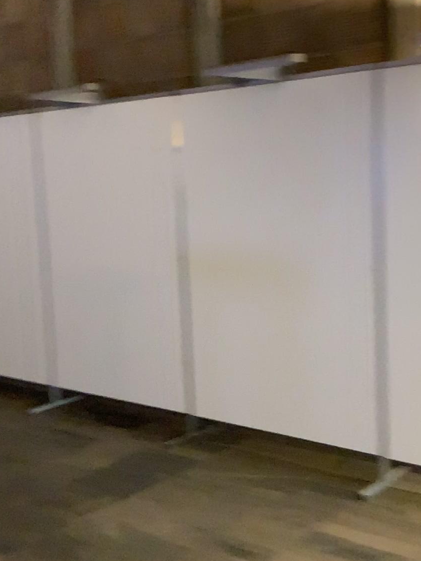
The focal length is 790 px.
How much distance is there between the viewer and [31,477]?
158 inches

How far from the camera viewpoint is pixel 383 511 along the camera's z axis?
346 centimetres

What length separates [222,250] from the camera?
4.24 meters

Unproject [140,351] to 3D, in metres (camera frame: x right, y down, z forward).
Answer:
(-0.42, 0.42, 4.76)

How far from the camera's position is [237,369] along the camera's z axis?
14.1 feet

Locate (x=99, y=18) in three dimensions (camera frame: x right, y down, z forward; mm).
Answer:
(-695, -1637, 4943)

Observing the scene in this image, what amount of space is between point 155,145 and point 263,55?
0.78m

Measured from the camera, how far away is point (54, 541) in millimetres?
3319

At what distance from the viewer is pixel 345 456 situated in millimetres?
4073

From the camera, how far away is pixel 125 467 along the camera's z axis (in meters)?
4.11

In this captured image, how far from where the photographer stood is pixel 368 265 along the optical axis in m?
3.68

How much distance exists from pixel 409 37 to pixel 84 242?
7.62ft

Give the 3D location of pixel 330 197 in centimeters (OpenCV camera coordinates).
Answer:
(57, -40, 377)

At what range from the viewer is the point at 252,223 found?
13.4 feet

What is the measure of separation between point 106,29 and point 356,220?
7.28ft

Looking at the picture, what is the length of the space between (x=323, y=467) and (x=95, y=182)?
7.01 ft
